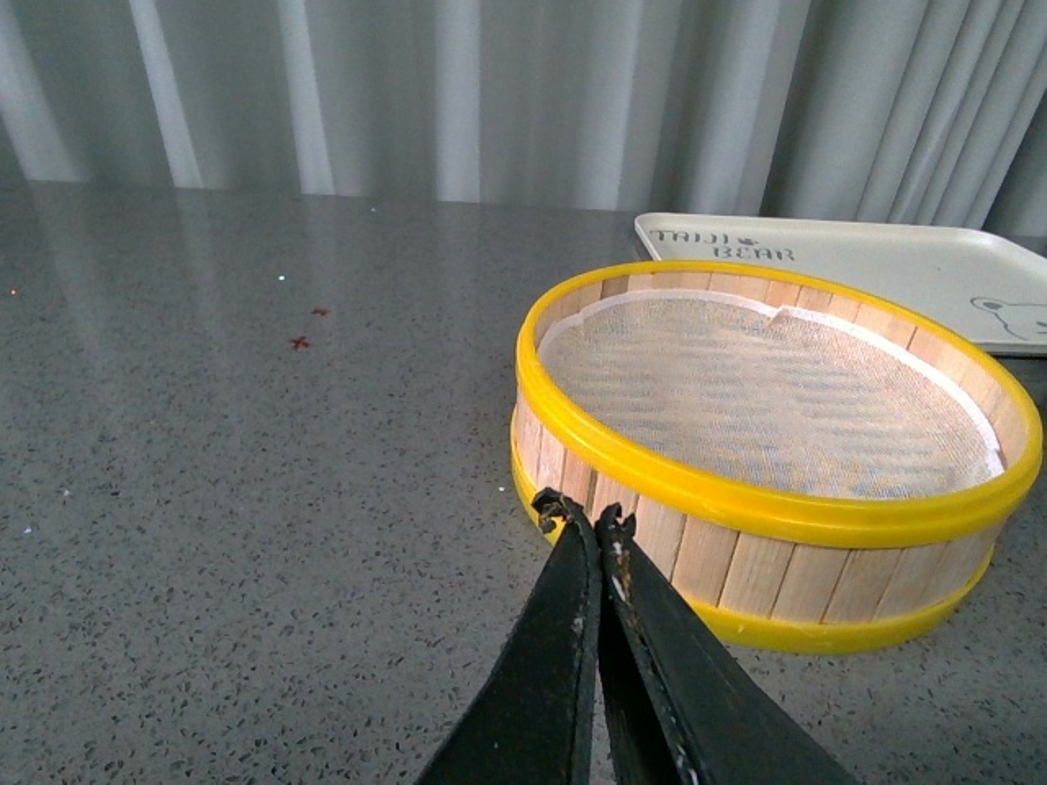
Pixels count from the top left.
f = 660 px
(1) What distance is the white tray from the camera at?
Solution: I'd say 580 mm.
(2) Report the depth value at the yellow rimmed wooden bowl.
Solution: It's about 217 mm away.
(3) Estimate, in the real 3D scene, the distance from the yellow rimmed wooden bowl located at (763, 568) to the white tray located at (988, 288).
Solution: I'd say 521 mm.
